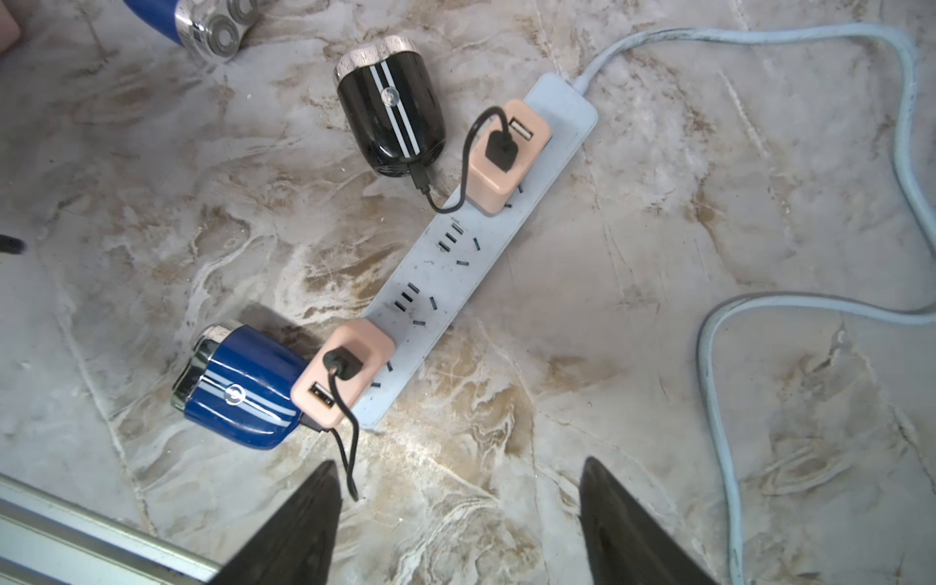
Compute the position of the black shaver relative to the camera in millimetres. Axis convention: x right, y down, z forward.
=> (-42, -103, 189)
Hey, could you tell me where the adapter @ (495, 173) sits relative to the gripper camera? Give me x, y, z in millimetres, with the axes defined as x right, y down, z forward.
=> (16, -50, 152)
